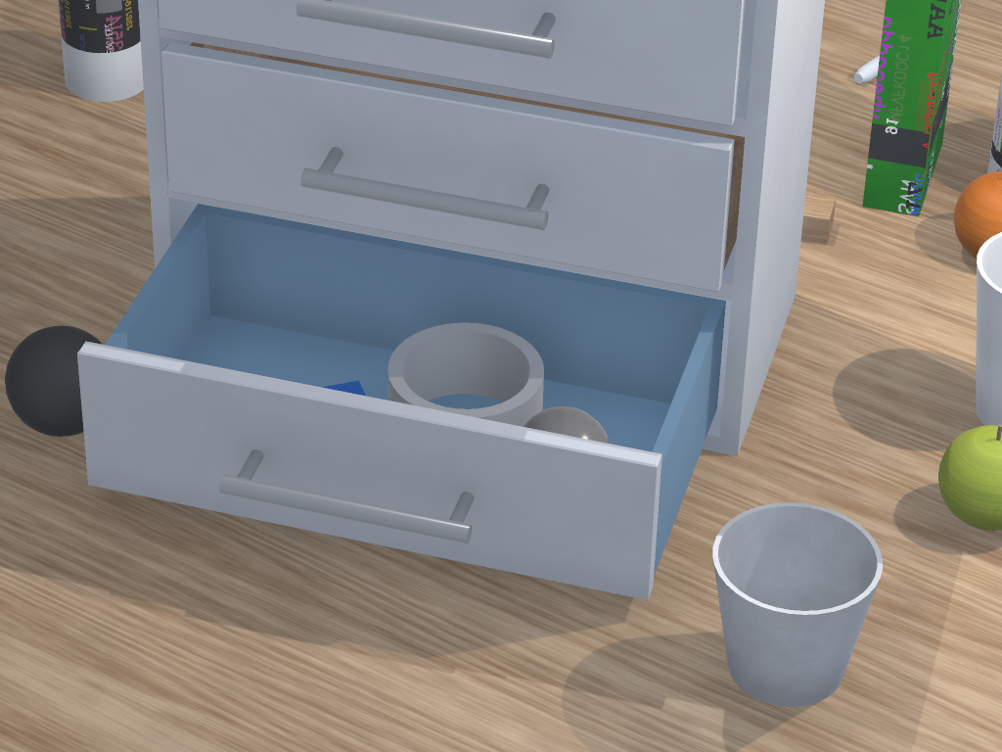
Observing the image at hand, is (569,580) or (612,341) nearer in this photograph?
(569,580)

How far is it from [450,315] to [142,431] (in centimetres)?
22.1

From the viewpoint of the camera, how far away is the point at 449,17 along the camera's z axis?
165.7 centimetres

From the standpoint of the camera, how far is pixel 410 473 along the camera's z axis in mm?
1667

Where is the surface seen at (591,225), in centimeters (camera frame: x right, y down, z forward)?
(5.2, -8.7, 171.4)

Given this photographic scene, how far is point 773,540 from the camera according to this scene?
164.7 centimetres

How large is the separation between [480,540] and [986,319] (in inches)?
13.36

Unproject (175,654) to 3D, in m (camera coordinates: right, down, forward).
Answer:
(-0.180, 0.154, 1.651)

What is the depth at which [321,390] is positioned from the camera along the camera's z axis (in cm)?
166.1

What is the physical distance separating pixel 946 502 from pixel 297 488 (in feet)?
1.242

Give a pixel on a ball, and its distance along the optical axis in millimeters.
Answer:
[48,380], 1756 millimeters

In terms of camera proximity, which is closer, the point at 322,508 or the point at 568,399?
the point at 322,508

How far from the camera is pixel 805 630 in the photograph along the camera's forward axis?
5.176 feet

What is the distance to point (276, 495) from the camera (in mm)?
1659

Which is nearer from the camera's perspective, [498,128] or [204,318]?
[498,128]

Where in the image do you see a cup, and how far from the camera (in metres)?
(798, 578), 1.658 metres

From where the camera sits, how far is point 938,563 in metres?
1.725

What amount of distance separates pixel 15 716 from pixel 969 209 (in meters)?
0.716

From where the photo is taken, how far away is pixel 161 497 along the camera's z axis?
68.23 inches
